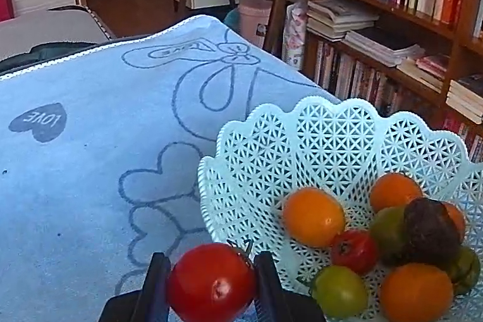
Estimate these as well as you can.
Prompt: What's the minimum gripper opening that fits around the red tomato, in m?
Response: ~0.026m

